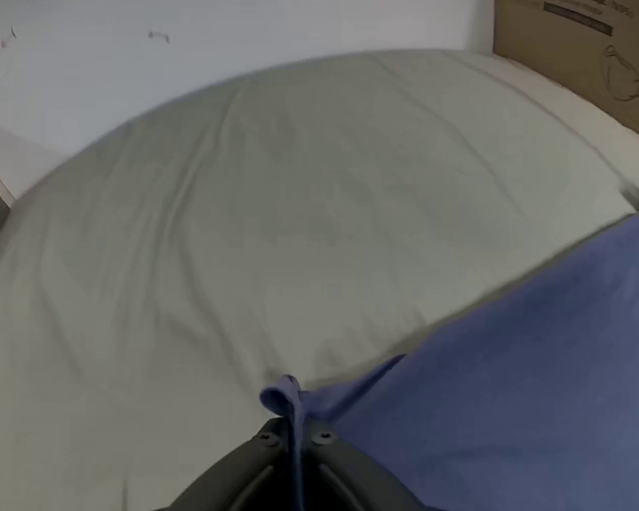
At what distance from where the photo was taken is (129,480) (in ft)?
0.320

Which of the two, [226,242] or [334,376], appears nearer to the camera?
[334,376]

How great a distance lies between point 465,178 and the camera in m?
0.221

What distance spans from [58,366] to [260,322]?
0.168 metres

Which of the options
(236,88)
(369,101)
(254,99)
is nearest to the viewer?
(369,101)

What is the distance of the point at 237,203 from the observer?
232 millimetres

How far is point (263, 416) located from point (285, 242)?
0.111m

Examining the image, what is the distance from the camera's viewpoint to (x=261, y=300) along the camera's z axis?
16.4 cm

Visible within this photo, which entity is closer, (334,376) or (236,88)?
(334,376)

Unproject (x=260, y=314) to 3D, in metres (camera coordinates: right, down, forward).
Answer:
(-0.033, 0.033, 0.158)

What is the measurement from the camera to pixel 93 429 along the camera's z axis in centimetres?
11.6

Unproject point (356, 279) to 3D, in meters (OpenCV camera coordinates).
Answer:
(0.021, 0.013, 0.166)

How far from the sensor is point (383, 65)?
20.06 inches

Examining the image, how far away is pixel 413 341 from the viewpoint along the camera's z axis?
137mm

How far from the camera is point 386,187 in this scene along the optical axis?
0.724 ft

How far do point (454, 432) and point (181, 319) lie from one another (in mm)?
161

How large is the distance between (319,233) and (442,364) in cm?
11.2

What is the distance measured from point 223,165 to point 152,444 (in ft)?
0.844

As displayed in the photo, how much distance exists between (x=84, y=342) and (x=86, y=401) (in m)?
0.048

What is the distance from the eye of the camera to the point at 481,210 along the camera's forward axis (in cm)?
19.4

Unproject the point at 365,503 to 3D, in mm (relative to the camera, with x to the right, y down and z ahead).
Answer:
(12, 55, 49)

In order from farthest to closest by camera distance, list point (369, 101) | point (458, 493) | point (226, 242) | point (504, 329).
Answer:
point (369, 101) > point (226, 242) > point (504, 329) > point (458, 493)

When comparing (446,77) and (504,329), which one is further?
(446,77)
